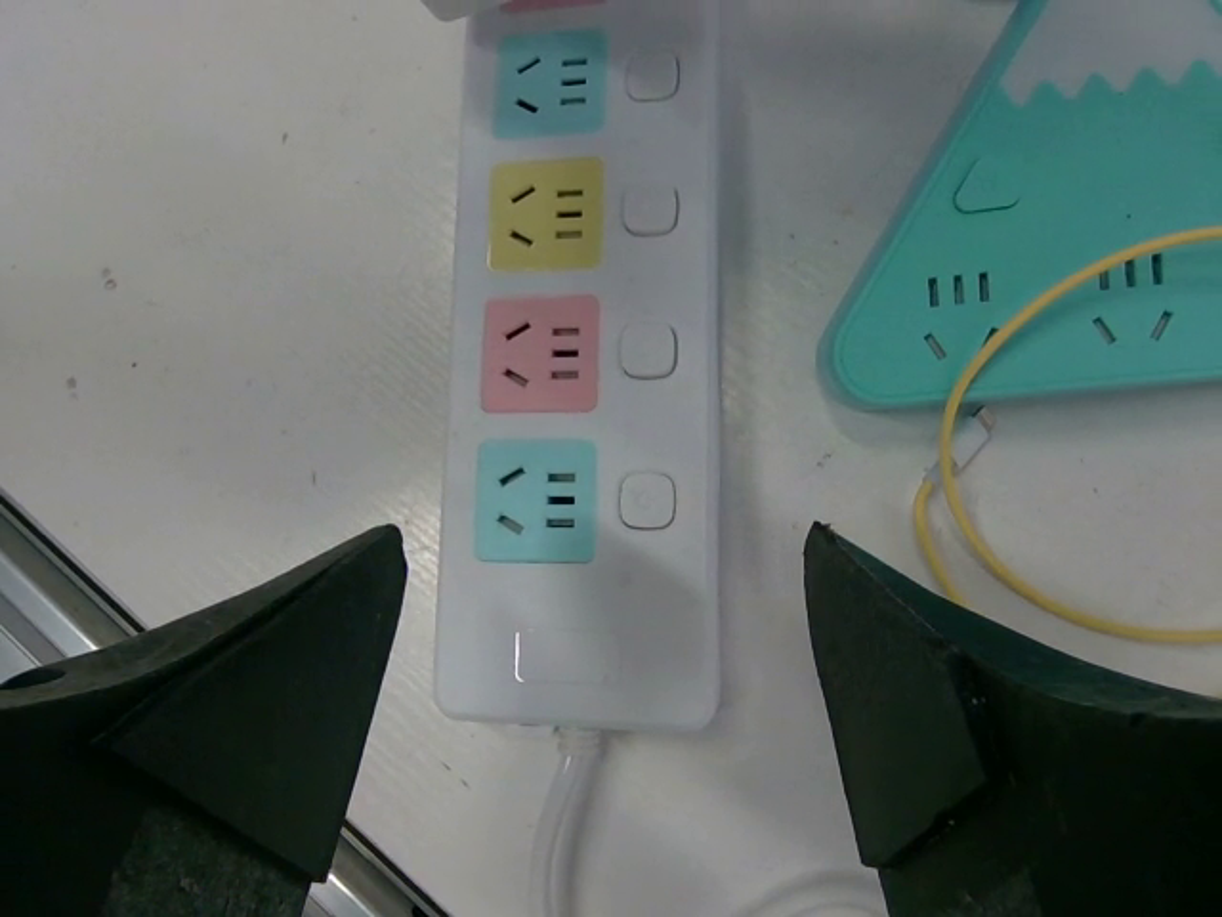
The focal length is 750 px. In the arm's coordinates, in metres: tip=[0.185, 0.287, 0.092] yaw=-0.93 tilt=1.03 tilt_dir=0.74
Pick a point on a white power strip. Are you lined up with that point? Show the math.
White power strip: pixel (579, 511)
Spot straight below the gripper: (643, 552)
Offset right in the image ≈ -0.018 m
Offset up in the image ≈ 0.011 m
Image right, in the arm's axes = (cos(yaw), sin(yaw)) = (cos(-0.93), sin(-0.93)) = (0.598, -0.802)
Image up, in the arm's axes = (-sin(yaw), cos(yaw)) = (0.802, 0.598)
Move = offset right · image right + offset up · image up = -0.018 · (0.598, -0.802) + 0.011 · (0.802, 0.598) = (-0.002, 0.021) m
Goal = tip + move = (0.185, 0.287) + (-0.002, 0.021) = (0.183, 0.308) m
Distance to move = √((-0.002)² + 0.021²) = 0.021 m
Lined up (within 0.02 m)? 0.021 ≥ 0.02, so no
